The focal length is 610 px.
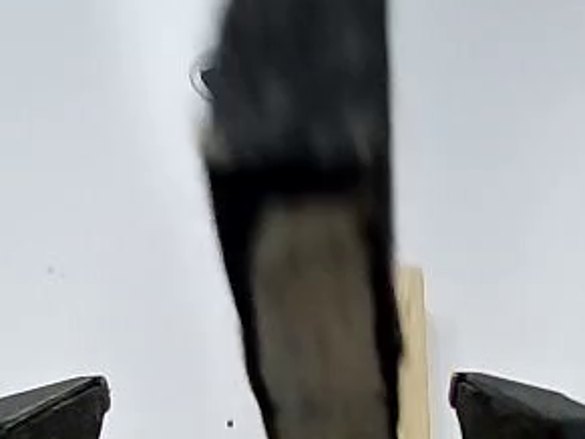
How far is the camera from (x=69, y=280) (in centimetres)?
22.5

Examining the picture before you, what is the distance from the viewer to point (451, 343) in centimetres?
20.8

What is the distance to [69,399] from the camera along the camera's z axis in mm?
85

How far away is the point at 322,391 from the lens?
0.065m
